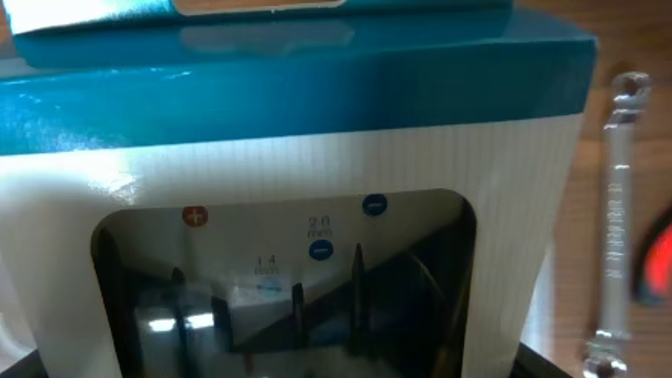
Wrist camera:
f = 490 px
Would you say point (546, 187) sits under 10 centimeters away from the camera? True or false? true
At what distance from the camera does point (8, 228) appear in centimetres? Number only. 5.8
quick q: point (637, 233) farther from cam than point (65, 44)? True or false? true
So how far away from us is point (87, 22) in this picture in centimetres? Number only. 6.1
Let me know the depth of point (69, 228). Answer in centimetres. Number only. 5.8
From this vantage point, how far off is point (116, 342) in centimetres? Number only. 6.7
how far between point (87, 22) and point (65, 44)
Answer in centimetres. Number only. 0.5
